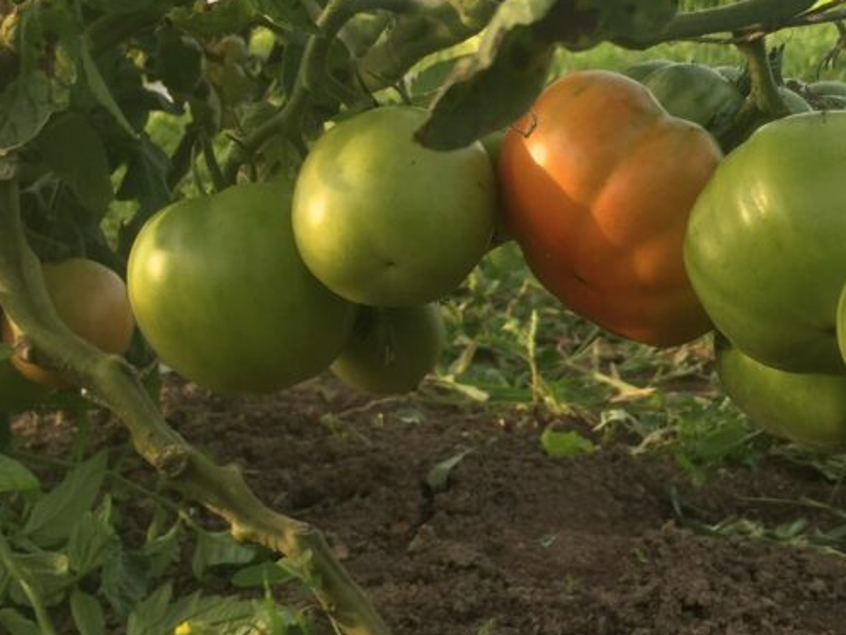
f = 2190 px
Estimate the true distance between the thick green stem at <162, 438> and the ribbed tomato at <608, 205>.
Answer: About 0.280 m.
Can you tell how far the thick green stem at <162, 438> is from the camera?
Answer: About 0.832 m.
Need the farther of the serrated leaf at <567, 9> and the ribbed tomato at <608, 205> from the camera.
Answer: The ribbed tomato.
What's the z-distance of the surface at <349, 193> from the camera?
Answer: About 0.641 m.
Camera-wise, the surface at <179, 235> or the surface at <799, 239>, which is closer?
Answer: The surface at <799, 239>.
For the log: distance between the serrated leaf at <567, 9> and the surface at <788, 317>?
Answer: About 0.123 m.
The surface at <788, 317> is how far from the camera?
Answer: About 0.580 m.
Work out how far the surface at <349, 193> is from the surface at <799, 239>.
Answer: About 0.147 m.
